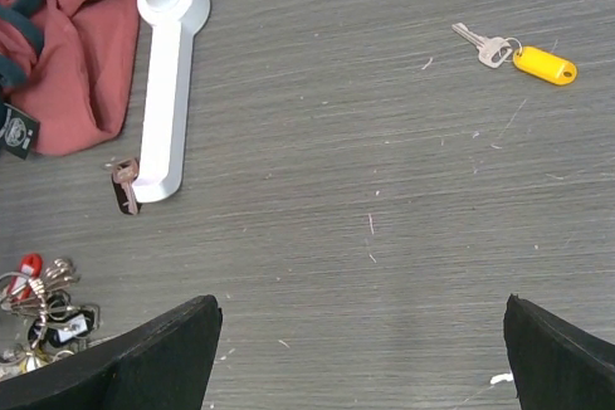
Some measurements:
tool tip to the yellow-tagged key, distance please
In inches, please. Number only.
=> 11.8
